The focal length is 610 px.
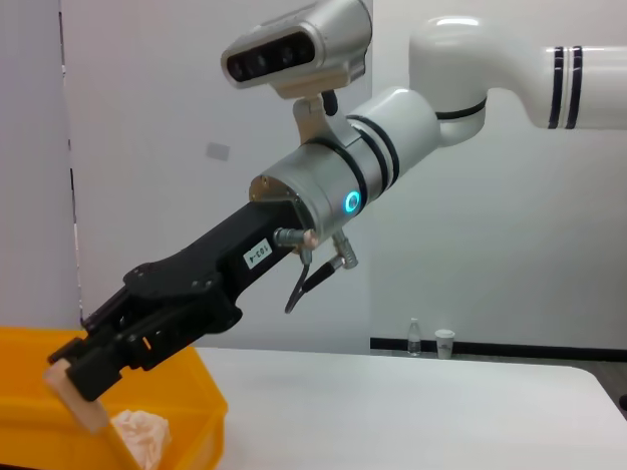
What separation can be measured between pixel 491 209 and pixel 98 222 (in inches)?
78.53

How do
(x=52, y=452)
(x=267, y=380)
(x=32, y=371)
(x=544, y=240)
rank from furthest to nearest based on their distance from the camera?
(x=544, y=240) → (x=267, y=380) → (x=32, y=371) → (x=52, y=452)

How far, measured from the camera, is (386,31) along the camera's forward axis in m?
2.32

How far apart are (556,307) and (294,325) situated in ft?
6.82

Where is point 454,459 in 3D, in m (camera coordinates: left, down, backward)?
(-0.122, 0.195, -0.533)

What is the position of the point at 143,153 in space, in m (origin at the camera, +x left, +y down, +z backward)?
(0.223, -0.107, -0.804)

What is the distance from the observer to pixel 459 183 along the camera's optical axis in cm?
252.3

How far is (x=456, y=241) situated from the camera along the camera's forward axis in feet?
8.49

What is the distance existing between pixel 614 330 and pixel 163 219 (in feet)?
7.73

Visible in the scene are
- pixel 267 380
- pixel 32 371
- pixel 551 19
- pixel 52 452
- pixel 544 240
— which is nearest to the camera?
pixel 52 452

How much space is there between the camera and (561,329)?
263.7cm

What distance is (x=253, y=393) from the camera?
66.9 centimetres

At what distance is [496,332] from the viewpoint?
2673 mm

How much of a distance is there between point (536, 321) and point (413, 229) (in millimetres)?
657

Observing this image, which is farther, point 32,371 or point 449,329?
point 449,329

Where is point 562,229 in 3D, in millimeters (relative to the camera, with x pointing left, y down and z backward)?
(-1016, -20, -2525)

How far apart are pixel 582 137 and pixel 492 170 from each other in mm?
354

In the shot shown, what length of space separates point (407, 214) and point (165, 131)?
188.0 cm

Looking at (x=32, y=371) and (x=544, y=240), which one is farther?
(x=544, y=240)

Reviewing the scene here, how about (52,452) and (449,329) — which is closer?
(52,452)

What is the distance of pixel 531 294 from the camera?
8.577 ft

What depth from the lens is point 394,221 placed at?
102.33 inches

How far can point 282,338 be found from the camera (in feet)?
2.74
